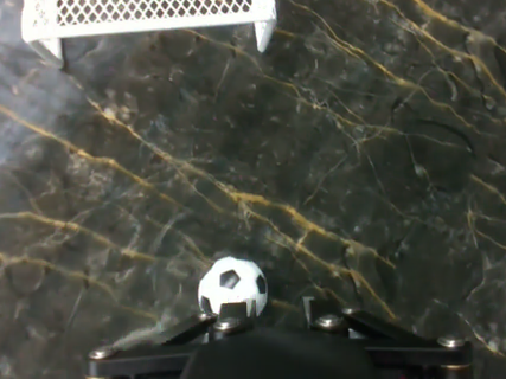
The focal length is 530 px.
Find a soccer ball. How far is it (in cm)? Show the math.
Pixel: (232, 283)
Edges: (199, 285), (267, 287)
Apparent span = √((267 - 199)² + (287 - 285)²) = 68 px
Real span ≈ 3.4 cm
Depth = focal length × real span / apparent span = 530 × 3.4 / 68 = 26.5 cm
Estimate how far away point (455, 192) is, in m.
0.318
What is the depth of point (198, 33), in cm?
30.2
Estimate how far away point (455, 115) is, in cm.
32.2
